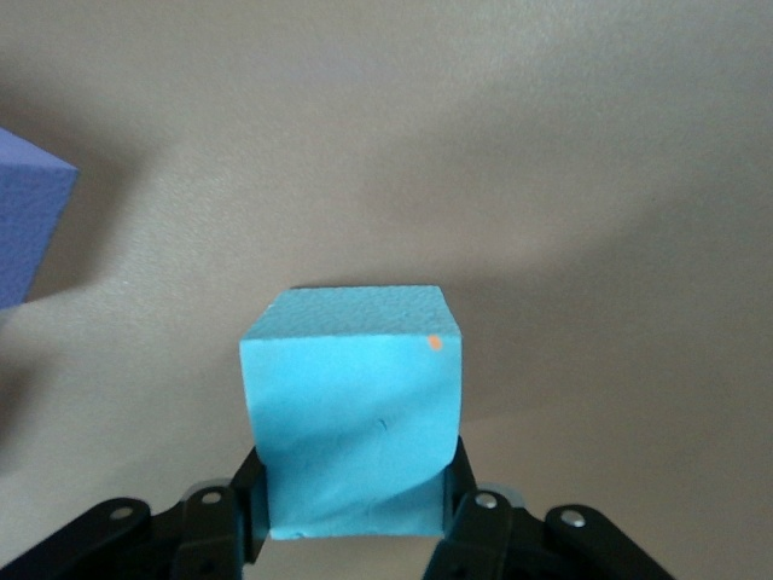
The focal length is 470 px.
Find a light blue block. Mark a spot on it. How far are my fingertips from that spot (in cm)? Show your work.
Where the fingertips would meet: at (360, 472), depth ≈ 16.4 cm
Light blue block: at (353, 369), depth ≈ 12.5 cm
Forward = object depth - fingertip depth = 12.5 - 16.4 = -3.9 cm
Right of the fingertips ≈ 0.0 cm
Down from the fingertips ≈ -4.2 cm
Total distance = √(forward² + right² + down²) = √((-3.9)² + 0.0² + (-4.2)²) = 5.7 cm
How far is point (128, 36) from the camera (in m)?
0.161
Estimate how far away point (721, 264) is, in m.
0.179
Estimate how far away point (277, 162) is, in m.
0.170
